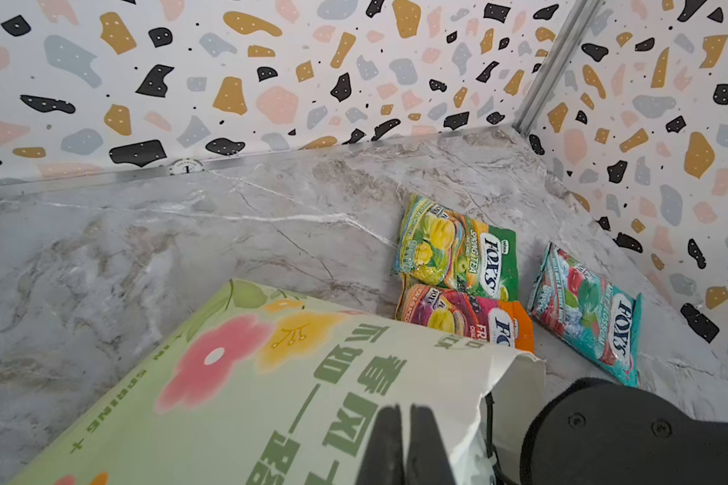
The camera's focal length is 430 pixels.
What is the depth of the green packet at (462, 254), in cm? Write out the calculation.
Real size ~ 16.6 cm
Opposite edges: (400, 230), (517, 276)
Apparent size = sqrt((517 - 400)**2 + (276 - 230)**2) = 126 px
Depth = focal length * real size / apparent size = 430 * 16.6 / 126 = 56.7 cm
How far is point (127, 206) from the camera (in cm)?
46.7
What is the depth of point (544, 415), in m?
0.162
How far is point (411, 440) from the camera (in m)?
0.082
